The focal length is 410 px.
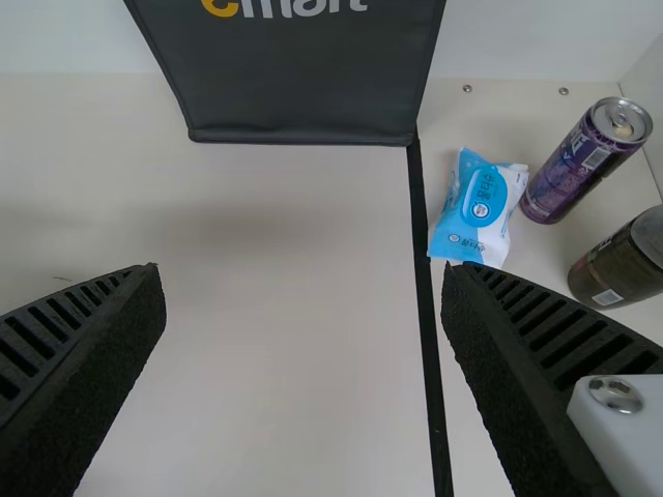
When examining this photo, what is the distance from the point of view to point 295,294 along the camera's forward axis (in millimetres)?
458

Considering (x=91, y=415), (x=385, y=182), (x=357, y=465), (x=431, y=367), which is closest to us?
(x=91, y=415)

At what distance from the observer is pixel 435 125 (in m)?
0.566

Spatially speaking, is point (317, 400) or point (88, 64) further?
point (88, 64)

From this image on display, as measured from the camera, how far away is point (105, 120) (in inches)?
22.08

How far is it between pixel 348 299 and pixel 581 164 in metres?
0.278

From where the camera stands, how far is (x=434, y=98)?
1.928ft

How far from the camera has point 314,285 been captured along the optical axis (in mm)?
463

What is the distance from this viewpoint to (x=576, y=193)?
0.439m

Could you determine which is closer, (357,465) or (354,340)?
(357,465)

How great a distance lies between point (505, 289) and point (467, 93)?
1.872 ft

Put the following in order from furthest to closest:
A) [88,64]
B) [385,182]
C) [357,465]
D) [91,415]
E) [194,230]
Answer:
[88,64]
[385,182]
[194,230]
[357,465]
[91,415]

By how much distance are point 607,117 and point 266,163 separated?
1.241ft

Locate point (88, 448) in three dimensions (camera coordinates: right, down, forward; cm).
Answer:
(-4.7, 3.9, 7.7)

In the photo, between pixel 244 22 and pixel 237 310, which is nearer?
pixel 244 22

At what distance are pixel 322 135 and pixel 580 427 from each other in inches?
20.06

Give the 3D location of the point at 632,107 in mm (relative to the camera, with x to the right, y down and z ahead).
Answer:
(286, -134, 384)

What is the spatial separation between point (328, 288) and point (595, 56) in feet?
1.662

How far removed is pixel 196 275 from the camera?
1.526 feet

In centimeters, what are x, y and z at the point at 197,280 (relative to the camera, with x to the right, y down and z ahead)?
(-15.4, 3.7, 46.3)

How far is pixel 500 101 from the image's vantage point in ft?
1.929

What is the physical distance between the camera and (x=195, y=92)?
47.9 cm
